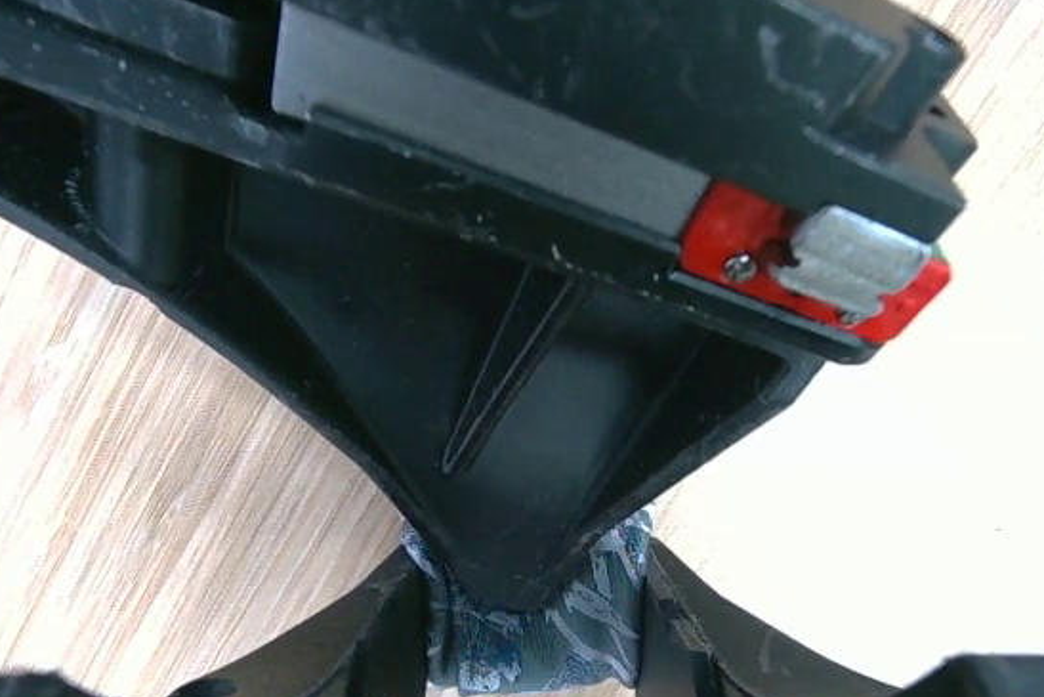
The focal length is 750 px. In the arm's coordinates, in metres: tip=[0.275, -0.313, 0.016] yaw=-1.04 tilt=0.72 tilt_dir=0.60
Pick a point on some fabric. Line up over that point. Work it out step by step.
Fabric: pixel (583, 640)
Where the gripper would land: (536, 544)
Offset right in the picture ≈ 0.010 m
Offset up in the picture ≈ -0.012 m
Picture right, in the arm's axes = (cos(yaw), sin(yaw)) = (cos(-1.04), sin(-1.04)) = (0.506, -0.862)
Picture up, in the arm's axes = (-sin(yaw), cos(yaw)) = (0.862, 0.506)
Move = offset right × picture right + offset up × picture up = 0.010 × (0.506, -0.862) + (-0.012) × (0.862, 0.506) = (-0.005, -0.015) m
Goal = tip + move = (0.275, -0.313) + (-0.005, -0.015) = (0.270, -0.328) m
Length of the move = √((-0.005)² + (-0.015)²) = 0.016 m
Lined up before moving (within 0.02 m)? 0.016 < 0.02, so yes
